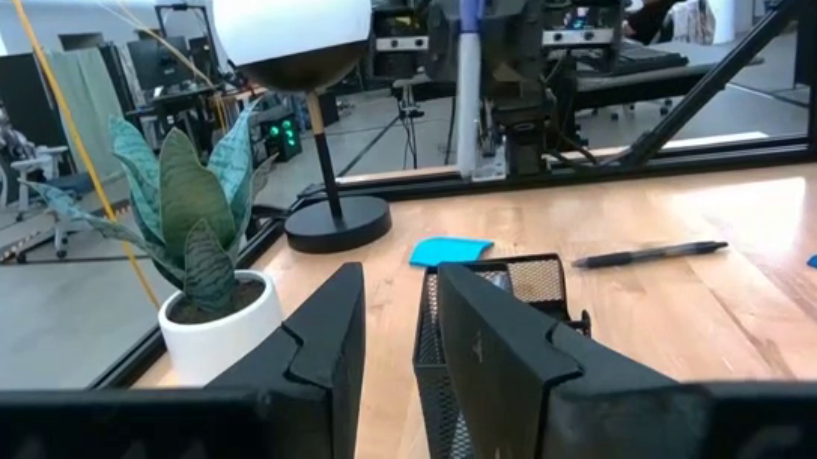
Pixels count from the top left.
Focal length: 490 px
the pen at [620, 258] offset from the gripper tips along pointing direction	328 mm.
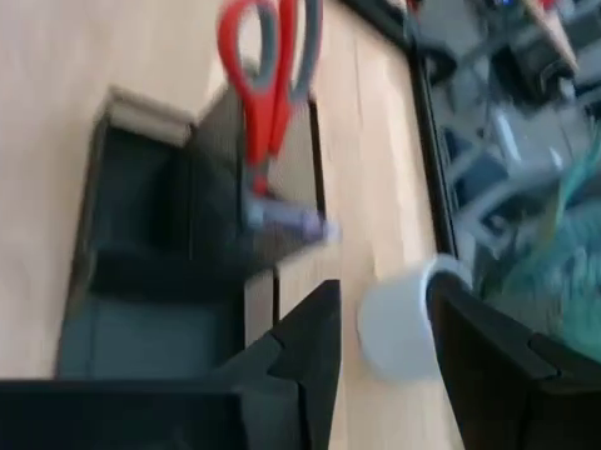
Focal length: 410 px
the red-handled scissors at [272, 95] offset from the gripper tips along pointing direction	132 mm.
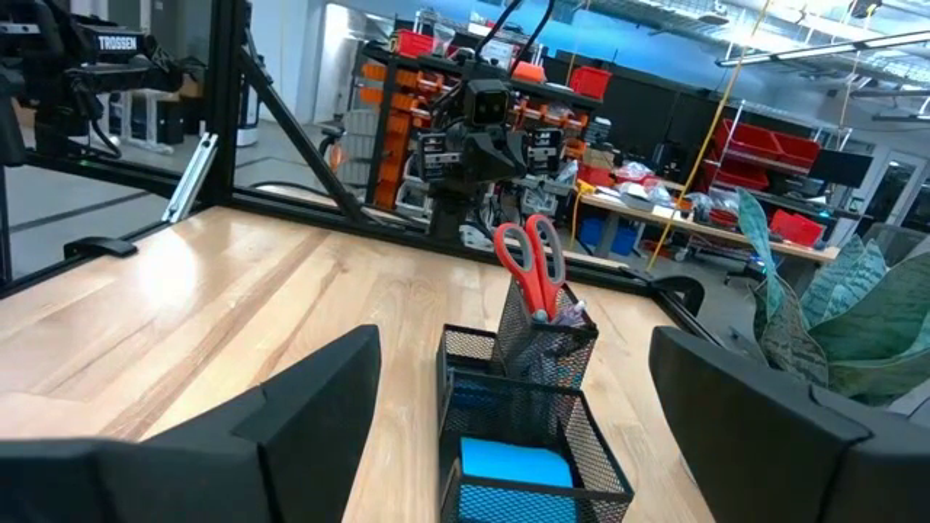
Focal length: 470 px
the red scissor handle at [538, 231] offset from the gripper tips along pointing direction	318 mm.
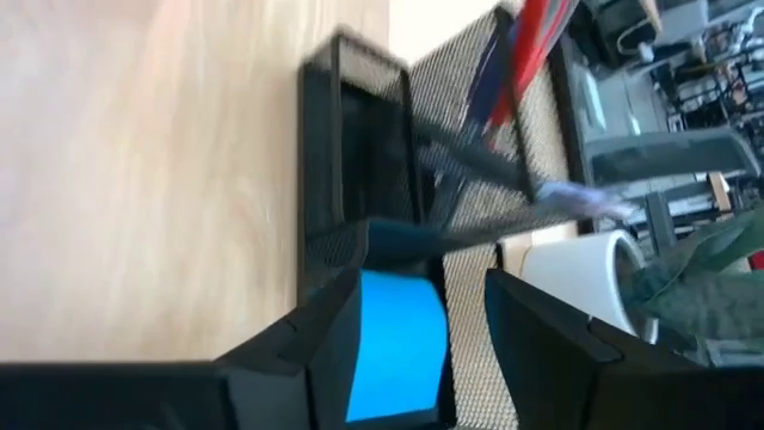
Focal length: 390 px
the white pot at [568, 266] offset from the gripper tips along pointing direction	173 mm.
